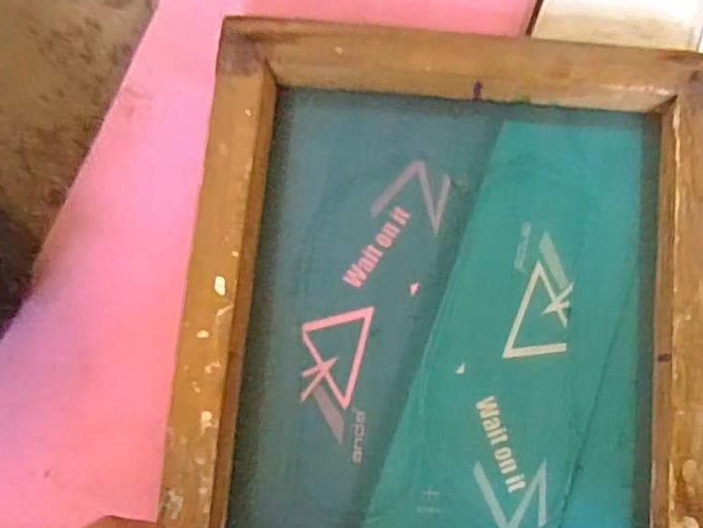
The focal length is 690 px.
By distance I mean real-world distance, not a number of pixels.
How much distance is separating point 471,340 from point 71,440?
292 millimetres

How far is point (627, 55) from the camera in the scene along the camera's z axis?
496mm

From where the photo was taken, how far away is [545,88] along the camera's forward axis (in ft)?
1.684

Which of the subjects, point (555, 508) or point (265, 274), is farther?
point (265, 274)

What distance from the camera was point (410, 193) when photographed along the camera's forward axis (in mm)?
527

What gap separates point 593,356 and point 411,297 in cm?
14.1

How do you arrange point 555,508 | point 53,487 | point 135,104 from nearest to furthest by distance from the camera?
point 555,508 < point 53,487 < point 135,104

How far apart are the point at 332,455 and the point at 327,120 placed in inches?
9.66

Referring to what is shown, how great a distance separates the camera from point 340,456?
485 millimetres

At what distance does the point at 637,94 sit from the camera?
49.6 cm

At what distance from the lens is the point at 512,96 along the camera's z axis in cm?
52.3

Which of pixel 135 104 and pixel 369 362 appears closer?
pixel 369 362

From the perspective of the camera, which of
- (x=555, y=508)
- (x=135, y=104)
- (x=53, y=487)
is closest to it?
(x=555, y=508)

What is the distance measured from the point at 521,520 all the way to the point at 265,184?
0.306 m

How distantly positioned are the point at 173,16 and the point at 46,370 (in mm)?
282

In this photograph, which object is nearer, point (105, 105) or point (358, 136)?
point (358, 136)

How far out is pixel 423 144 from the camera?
531mm

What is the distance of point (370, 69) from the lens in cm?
52.1

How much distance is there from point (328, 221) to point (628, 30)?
0.278 m

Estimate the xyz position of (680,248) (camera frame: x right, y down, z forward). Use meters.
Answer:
(0.232, -0.011, 0.459)

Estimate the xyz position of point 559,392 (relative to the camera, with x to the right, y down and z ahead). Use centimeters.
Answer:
(15.3, 9.4, 48.1)

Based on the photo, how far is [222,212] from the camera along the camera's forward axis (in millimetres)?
500

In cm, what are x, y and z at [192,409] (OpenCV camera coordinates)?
(-10.2, 9.9, 46.9)
